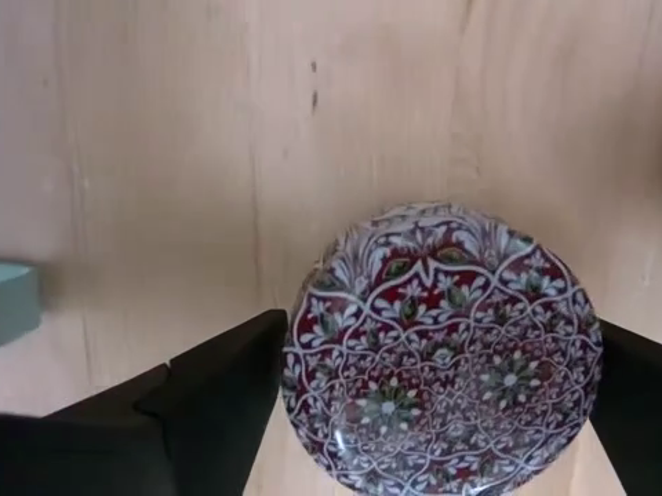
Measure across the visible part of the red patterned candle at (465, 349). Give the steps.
Real size: about 6.3 cm
Opposite edges: (283, 349), (603, 349)
Apparent size = 603 - 283 = 320 px
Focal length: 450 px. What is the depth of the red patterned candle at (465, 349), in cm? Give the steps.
Depth = focal length * real size / apparent size = 450 * 6.3 / 320 = 8.9 cm
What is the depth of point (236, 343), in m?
0.084
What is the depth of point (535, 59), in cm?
11.5
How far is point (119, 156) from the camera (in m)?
0.115
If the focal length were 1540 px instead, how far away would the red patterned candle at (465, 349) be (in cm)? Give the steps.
Depth = focal length * real size / apparent size = 1540 * 6.3 / 320 = 30.3 cm
